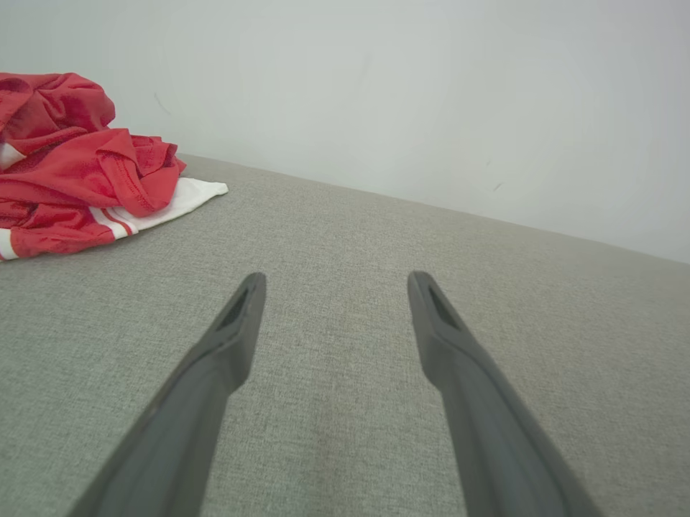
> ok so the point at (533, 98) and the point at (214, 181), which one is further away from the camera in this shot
the point at (533, 98)
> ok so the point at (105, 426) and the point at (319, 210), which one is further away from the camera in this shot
the point at (319, 210)
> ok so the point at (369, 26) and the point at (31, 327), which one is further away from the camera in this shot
the point at (369, 26)
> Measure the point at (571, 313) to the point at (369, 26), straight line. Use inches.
18.0 inches
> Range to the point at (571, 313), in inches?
11.9 inches
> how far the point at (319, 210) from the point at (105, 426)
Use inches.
10.3 inches
